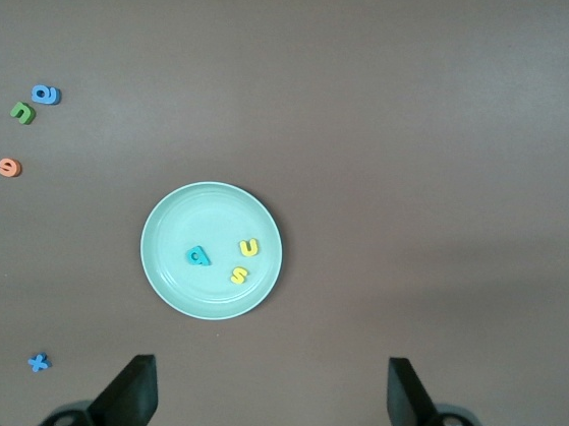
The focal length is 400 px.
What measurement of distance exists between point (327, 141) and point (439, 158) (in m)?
0.159

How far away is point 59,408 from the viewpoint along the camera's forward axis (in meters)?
0.627

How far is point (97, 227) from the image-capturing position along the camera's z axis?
1.916 ft

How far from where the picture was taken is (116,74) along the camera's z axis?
554mm

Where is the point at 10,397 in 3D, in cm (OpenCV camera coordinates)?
(-43.1, 29.1, 62.8)

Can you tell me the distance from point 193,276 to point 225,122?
0.226 meters

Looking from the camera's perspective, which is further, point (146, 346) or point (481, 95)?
point (146, 346)

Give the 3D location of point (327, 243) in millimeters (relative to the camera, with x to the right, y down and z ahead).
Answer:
(62, 44, 570)

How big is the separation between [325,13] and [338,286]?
14.93 inches

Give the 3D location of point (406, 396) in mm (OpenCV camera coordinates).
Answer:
(37, 56, 116)

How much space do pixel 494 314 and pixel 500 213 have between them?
0.504 ft

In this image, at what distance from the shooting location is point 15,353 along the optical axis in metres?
0.617

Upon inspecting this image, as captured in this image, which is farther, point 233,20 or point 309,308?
point 309,308

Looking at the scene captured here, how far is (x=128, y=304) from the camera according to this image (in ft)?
1.961

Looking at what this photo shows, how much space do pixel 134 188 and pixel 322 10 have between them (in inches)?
14.07

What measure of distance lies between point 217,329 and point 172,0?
1.536ft

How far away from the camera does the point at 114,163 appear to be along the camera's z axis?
570mm

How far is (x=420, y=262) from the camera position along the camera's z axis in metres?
0.566

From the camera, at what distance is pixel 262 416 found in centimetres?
61.0

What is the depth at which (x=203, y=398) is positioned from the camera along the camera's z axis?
61.1cm

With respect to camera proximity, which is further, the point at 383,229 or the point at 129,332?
the point at 129,332
